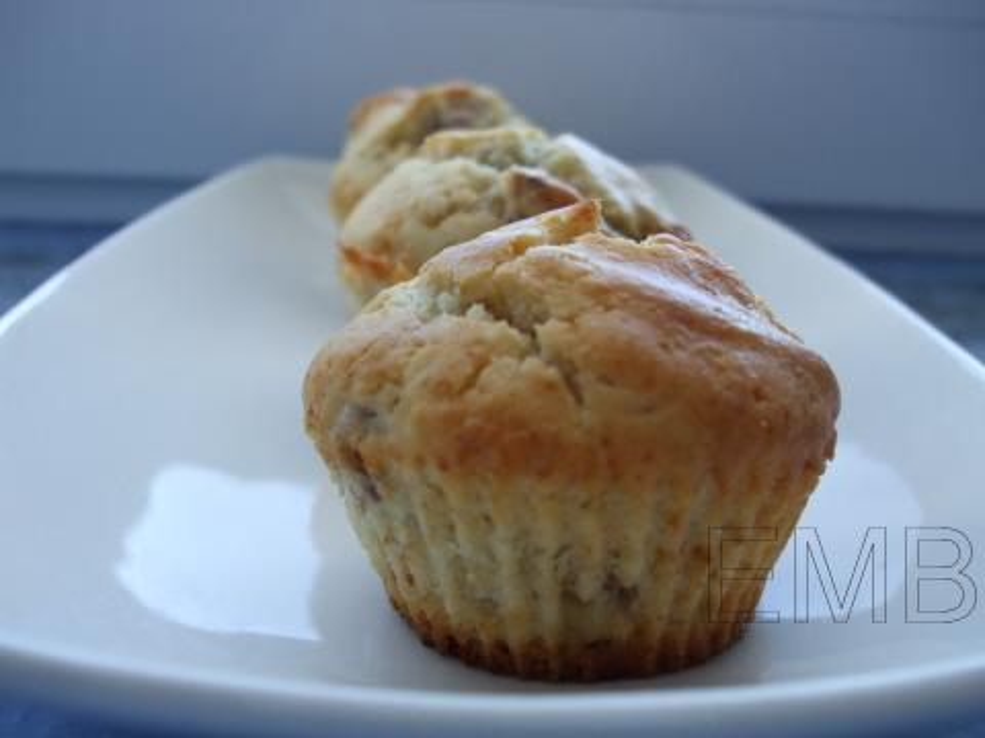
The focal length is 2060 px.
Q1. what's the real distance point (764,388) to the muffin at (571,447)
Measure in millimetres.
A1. 29 mm

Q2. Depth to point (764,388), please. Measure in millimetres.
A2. 278 mm

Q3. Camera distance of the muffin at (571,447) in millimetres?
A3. 267 mm

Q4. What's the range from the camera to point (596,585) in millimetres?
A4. 280 mm

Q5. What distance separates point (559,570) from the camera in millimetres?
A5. 279 mm

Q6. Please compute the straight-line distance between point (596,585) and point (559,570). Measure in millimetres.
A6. 5 mm

